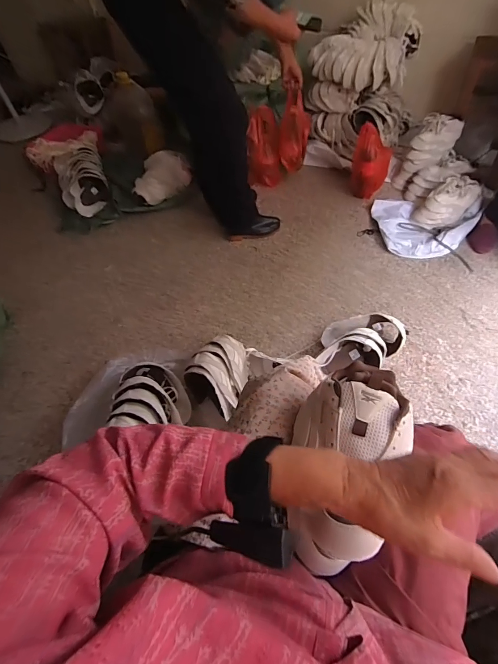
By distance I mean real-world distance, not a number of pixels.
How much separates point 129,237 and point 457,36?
6.064ft

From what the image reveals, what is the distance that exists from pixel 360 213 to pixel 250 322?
73.6 cm

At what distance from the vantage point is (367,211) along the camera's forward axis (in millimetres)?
1478

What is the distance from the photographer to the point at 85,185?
159.7 centimetres

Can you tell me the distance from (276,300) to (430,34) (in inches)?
65.80

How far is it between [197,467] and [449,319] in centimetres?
109.8

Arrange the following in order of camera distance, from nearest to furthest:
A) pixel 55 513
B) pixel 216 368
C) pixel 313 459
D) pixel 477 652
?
pixel 55 513
pixel 313 459
pixel 477 652
pixel 216 368

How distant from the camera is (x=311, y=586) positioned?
340 millimetres

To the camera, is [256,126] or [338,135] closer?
[256,126]

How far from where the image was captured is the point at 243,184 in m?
1.345

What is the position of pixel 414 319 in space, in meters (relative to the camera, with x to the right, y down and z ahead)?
(0.554, -0.037, 1.112)

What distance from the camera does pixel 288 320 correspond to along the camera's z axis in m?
1.165

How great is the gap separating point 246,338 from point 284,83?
1.047m

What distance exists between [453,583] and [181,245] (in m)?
1.466

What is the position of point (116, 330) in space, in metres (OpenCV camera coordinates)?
(-0.447, 0.003, 1.184)

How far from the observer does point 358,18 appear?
1.627 m

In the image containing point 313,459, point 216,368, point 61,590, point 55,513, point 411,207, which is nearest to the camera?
point 61,590

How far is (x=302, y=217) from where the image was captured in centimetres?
154.3

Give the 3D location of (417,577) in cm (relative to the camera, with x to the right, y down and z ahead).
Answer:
(19.1, 27.9, 35.2)

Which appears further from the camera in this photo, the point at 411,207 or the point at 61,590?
the point at 411,207

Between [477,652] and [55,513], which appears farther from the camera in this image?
[477,652]

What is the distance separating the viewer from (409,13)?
4.952 feet

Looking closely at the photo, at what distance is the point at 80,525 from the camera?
21.9 centimetres
